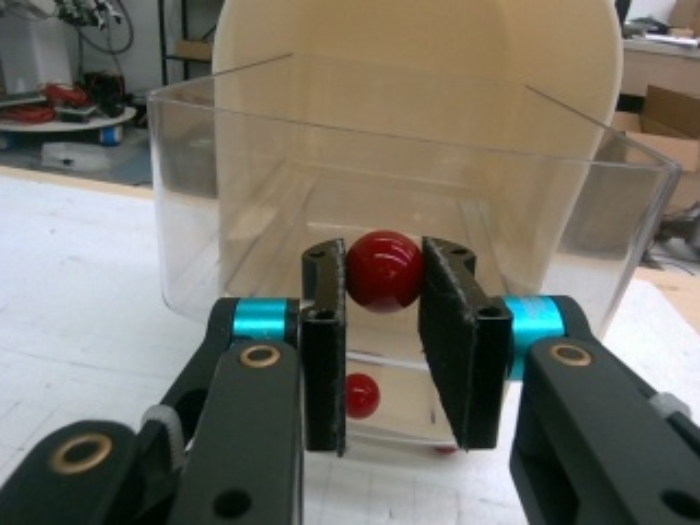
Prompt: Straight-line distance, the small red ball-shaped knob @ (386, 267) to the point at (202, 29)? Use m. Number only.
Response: 3.425

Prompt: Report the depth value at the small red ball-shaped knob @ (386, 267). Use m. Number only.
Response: 0.094

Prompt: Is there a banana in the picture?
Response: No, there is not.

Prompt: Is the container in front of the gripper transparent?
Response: Yes, it is transparent.

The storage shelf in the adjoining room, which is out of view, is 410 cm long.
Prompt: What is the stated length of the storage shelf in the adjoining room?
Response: The storage shelf is stated to be 410 cm long.

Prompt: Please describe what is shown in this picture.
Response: A black robotic gripper with two jaws holds a shiny red ball in front of a clear plastic container on a white surface, with a large cream-coloured object behind it and a cluttered room in the background.

